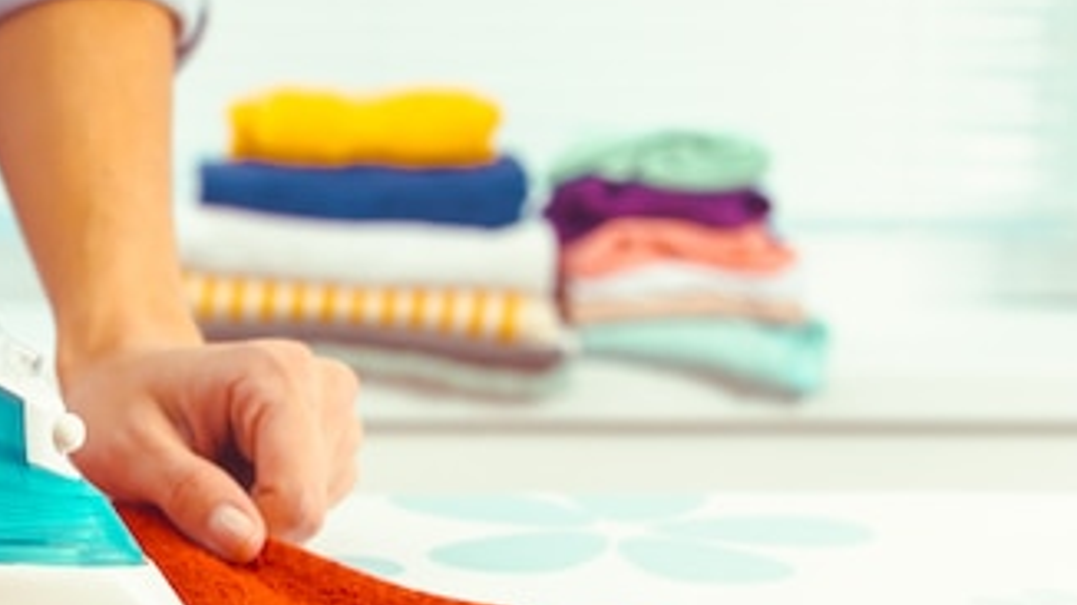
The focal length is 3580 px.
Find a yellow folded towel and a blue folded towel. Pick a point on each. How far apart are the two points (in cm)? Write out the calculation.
Yellow folded towel: pixel (365, 127), depth ≈ 266.8 cm
Blue folded towel: pixel (371, 190), depth ≈ 263.7 cm
Difference across the image ≈ 4.7 cm
Depth difference = 266.8 − 263.7 = 3.1 cm
Distance = √(difference across the image² + depth difference²) = √(4.7² + 3.1²) = 5.6 cm
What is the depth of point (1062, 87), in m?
2.883
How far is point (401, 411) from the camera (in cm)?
258.7
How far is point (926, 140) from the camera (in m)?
2.877
